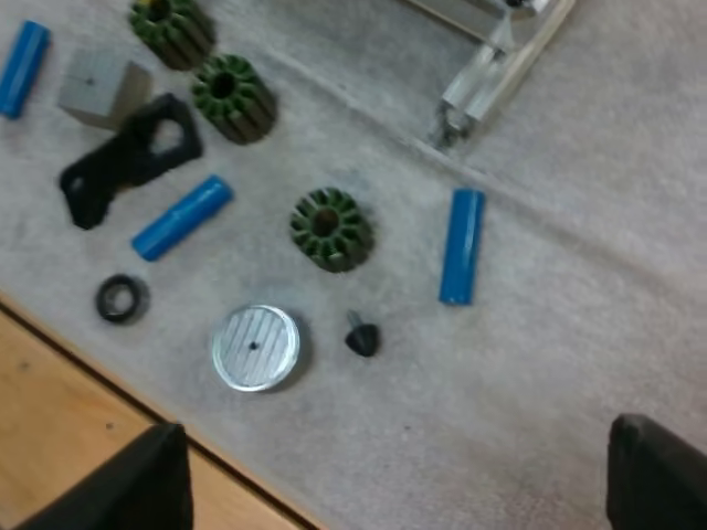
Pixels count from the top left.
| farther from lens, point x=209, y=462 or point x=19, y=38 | Point x=19, y=38 |
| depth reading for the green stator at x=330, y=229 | 36.9 cm |
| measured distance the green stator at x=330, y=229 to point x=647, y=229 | 17.2 cm |
